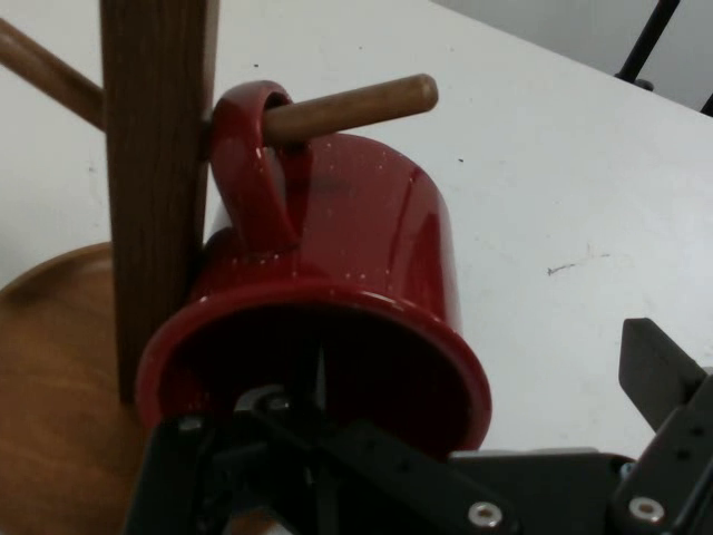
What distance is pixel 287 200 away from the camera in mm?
197

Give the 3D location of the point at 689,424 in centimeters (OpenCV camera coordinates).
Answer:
(5.7, 2.7, 11.7)

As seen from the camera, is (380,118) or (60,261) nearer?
(380,118)

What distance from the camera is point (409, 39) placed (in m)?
0.535

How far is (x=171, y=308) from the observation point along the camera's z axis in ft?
0.703

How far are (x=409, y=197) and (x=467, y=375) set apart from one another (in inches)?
2.48

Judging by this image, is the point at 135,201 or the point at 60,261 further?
the point at 60,261

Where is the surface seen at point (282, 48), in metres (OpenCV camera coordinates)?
(-0.053, -0.156, 0.483)

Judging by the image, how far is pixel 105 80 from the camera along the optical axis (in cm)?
16.1

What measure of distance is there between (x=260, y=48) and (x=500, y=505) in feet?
1.422

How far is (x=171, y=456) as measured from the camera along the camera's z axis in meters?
0.119

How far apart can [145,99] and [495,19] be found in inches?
32.04

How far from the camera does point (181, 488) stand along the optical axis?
0.360 ft

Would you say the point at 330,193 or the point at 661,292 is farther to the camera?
the point at 661,292

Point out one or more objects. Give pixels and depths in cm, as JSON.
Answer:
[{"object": "red mug", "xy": [335, 269], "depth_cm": 17.4}]

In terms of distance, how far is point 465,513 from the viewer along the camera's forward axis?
0.095 metres

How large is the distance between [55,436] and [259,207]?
0.434ft

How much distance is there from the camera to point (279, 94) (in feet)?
0.639
